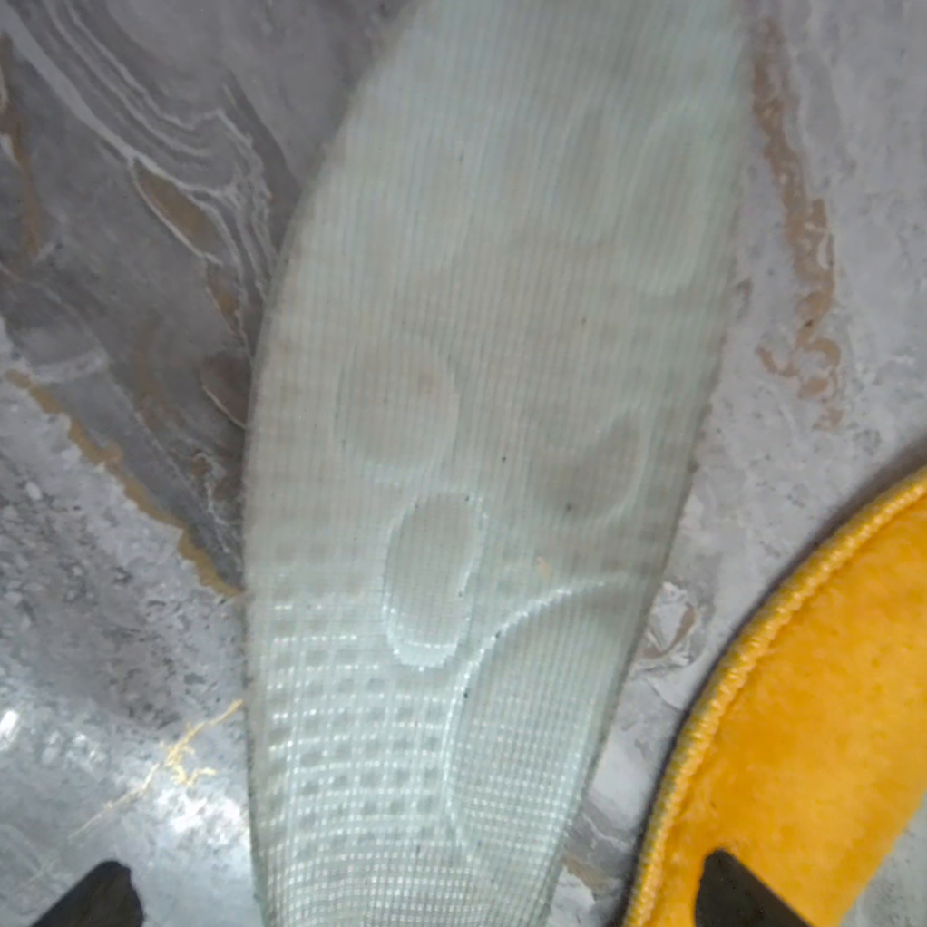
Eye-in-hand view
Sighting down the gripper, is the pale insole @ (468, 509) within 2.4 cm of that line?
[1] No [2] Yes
1
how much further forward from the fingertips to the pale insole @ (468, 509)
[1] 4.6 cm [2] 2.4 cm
1
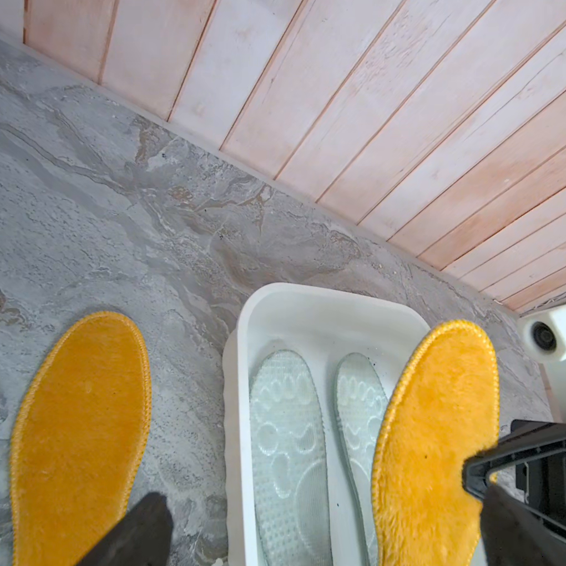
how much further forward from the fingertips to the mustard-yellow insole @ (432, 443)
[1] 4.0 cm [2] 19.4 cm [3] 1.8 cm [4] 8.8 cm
4
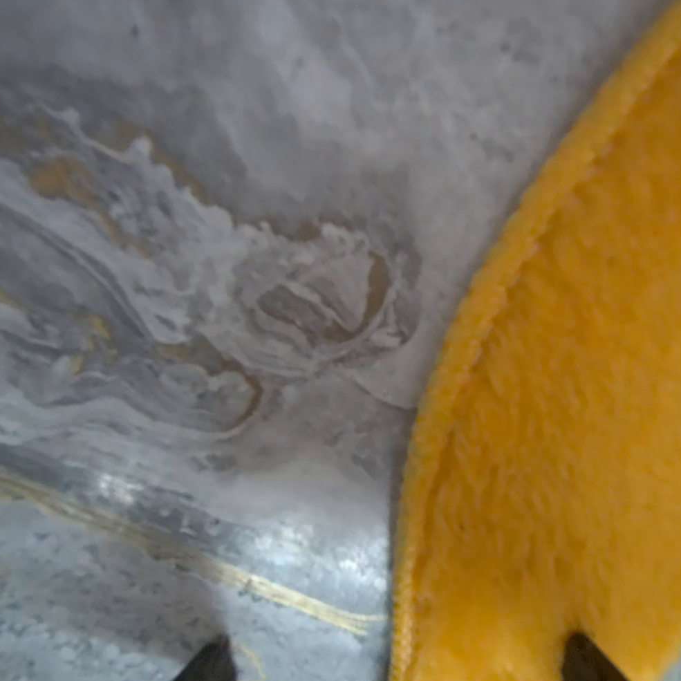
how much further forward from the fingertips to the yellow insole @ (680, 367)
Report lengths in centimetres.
1.0 cm
